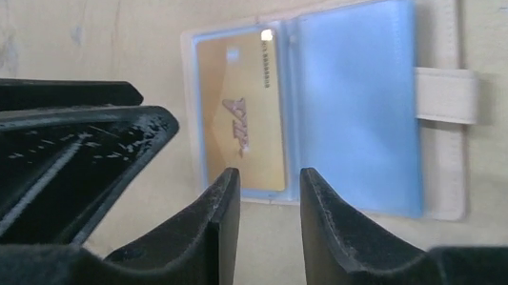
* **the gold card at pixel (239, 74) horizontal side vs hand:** left
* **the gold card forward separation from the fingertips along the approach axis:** 9 cm
